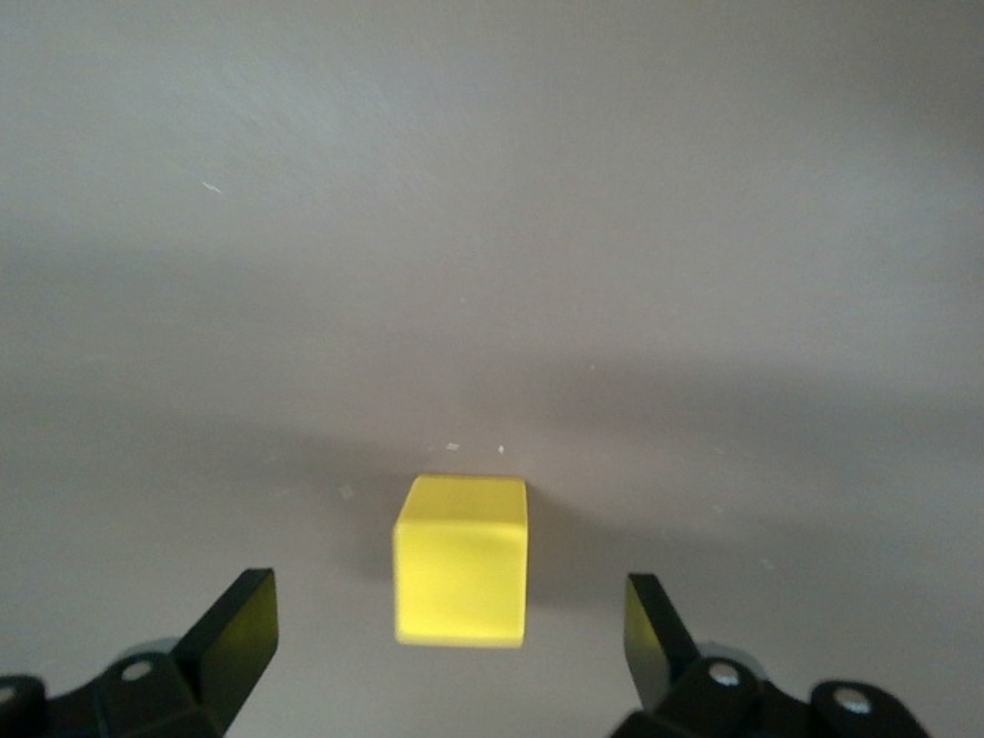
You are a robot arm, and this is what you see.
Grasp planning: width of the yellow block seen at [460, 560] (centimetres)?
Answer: Approximately 5.1cm.
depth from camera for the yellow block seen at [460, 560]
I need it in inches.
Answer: Depth: 9.0in.
